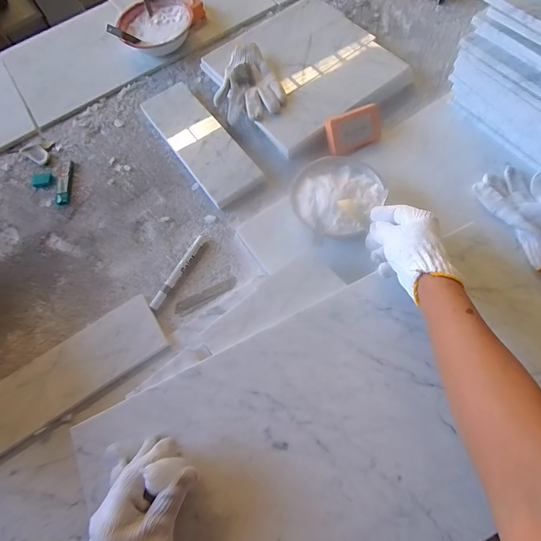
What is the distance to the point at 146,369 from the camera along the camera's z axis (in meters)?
0.50

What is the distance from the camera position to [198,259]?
57.6cm

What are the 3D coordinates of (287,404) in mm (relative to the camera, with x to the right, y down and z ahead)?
(21, 164, 418)

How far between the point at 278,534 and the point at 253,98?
0.66 metres

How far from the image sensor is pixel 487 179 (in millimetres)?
569

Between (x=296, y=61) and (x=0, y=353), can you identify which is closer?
(x=0, y=353)

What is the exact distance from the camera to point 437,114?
64.4 cm

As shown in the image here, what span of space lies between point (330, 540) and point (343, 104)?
65.7cm

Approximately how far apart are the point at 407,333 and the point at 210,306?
29.1 cm

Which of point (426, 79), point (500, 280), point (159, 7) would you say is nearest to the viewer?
point (500, 280)

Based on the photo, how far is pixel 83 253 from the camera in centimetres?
60.5

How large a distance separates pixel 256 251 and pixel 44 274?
1.232 feet

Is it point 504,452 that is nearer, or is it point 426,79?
point 504,452

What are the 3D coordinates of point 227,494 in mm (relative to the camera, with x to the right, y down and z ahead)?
(-48, 253, 386)

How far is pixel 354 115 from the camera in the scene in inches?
23.26

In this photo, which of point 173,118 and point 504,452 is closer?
point 504,452

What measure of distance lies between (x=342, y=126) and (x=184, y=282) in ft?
1.26

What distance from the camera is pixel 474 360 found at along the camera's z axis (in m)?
0.31

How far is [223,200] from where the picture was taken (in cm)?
60.6

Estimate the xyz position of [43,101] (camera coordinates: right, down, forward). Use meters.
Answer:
(-0.483, -0.360, 0.727)

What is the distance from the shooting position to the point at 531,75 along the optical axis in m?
0.48

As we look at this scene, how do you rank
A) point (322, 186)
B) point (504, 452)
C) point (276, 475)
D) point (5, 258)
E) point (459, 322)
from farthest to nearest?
point (5, 258), point (322, 186), point (276, 475), point (459, 322), point (504, 452)

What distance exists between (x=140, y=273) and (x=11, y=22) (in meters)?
1.43
